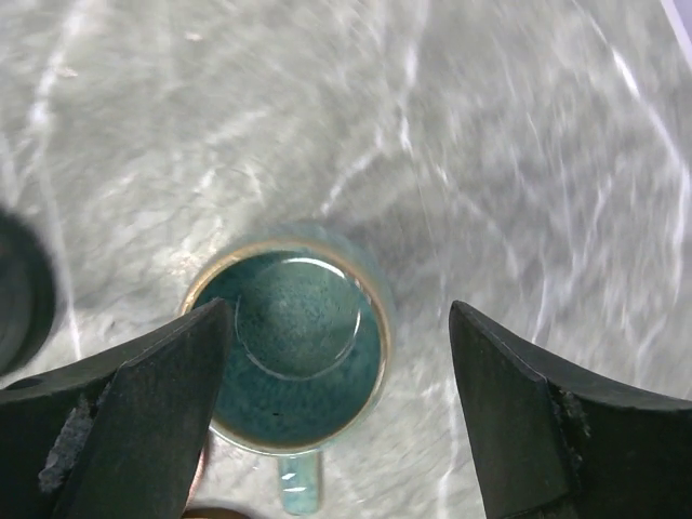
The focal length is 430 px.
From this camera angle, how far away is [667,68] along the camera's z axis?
0.27 m

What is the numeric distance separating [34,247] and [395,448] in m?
0.25

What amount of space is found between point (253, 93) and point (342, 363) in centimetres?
16.6

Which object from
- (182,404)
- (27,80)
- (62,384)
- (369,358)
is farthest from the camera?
(27,80)

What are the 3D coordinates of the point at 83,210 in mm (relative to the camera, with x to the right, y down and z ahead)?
(-162, -28, 253)

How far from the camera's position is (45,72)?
0.25m

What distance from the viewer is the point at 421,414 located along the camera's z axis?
0.27 m

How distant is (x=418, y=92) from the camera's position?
258 mm

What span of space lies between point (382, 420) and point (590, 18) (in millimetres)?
282

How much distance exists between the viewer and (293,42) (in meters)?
0.25

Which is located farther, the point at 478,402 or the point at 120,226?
the point at 120,226

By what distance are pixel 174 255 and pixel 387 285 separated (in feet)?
0.43

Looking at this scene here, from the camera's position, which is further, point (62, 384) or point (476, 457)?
point (476, 457)

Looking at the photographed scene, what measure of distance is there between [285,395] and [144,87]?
197mm

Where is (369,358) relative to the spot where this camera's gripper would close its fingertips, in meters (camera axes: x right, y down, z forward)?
(0.012, 0.028, 0.045)

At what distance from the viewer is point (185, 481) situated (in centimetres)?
11.3

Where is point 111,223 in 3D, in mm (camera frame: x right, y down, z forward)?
(-146, -20, 254)

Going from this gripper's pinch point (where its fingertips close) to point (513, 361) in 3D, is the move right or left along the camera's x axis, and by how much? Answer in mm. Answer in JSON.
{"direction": "right", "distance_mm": 39}

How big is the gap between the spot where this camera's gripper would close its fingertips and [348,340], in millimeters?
62

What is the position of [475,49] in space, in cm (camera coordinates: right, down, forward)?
(7.4, -12.7, 25.8)

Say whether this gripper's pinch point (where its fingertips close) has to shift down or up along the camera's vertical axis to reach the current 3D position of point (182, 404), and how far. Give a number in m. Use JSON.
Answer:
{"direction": "down", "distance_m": 0.020}

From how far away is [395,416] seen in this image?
26.9cm

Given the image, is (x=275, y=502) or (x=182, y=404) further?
(x=275, y=502)

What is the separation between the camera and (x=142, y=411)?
0.09 meters

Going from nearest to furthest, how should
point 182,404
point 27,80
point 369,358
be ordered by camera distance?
point 182,404 → point 369,358 → point 27,80

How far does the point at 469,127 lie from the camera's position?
0.26 m

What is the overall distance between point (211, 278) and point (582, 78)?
0.25 meters
